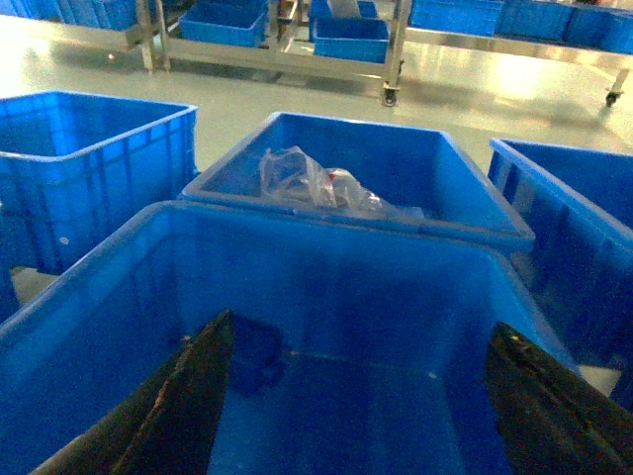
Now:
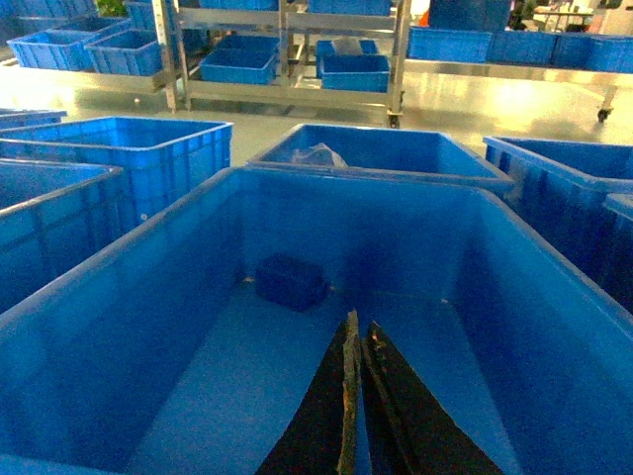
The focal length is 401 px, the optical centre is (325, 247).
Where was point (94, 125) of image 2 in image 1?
[26, 102]
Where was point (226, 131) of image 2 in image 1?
[187, 117]
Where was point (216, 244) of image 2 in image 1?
[127, 321]
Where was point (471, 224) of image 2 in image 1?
[474, 297]
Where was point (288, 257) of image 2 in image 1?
[237, 316]
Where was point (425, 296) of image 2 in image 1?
[409, 370]
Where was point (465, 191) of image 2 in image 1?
[470, 252]
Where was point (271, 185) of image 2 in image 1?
[214, 227]
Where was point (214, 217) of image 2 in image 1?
[121, 288]
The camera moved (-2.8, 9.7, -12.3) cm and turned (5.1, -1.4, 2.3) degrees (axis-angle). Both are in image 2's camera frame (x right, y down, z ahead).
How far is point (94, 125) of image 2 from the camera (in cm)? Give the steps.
In image 1: (26, 102)
Lens distortion: small
Corrected for the turn = (26, 102) rotated by (-5.1, 1.4, -2.3) degrees = (44, 155)
Parallax in x = 44 − 94 = -50 px
Pixels from centre = 44 − 325 = -281 px
Depth = (focal length × move right − pixels from centre × move ahead) ÷ parallax = (401 × (-2.8) − (-281) × (-12.3)) ÷ (-50) = (-1122.8 − 3456.3) ÷ (-50) = -4579.1 ÷ (-50) = 91.6 cm
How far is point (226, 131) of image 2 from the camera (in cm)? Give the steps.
In image 1: (187, 117)
Lens distortion: small
Corrected for the turn = (187, 117) rotated by (-5.1, 1.4, -2.3) degrees = (197, 162)
Parallax in y = 162 − 131 = 31 px
Pixels from centre = 162 − 247 = -85 px
Depth = (focal length × move down − pixels from centre × move ahead) ÷ parallax = (401 × 9.7 − (-85) × (-12.3)) ÷ 31 = (3889.7 − 1045.5) ÷ 31 = 2844.2 ÷ 31 = 91.7 cm
